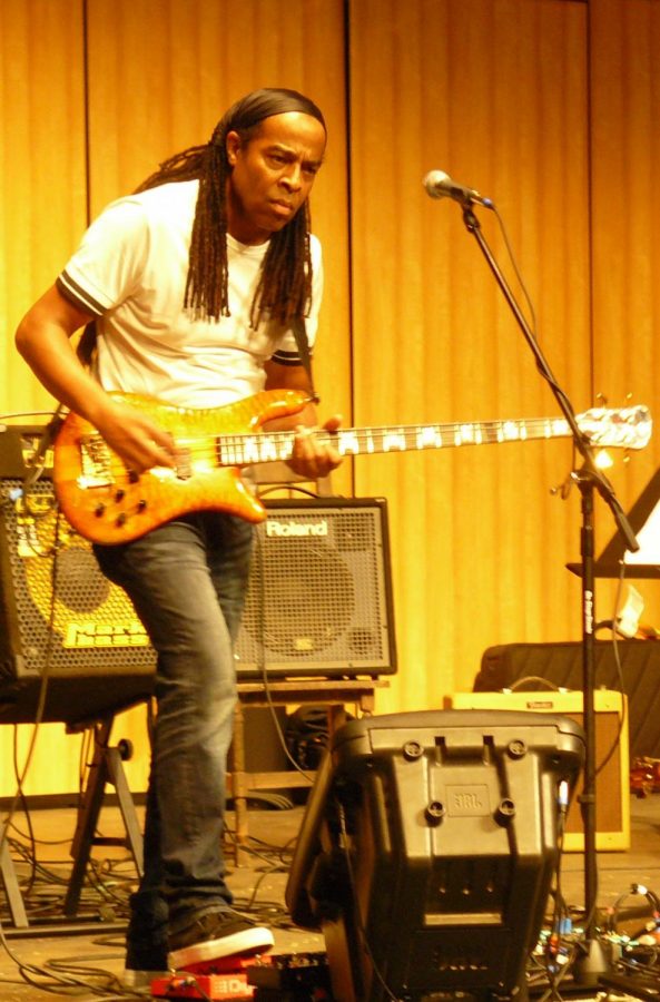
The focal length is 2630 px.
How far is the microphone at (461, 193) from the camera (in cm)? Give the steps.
Opposite edges: (428, 172), (493, 211)
Real size across the line of sight ≈ 15.3 cm
Size in pixels = sqrt((493 - 428)^2 + (211 - 172)^2) = 76 px
Depth = focal length * real size / size in pixels = 2630 * 15.3 / 76 = 529.5 cm
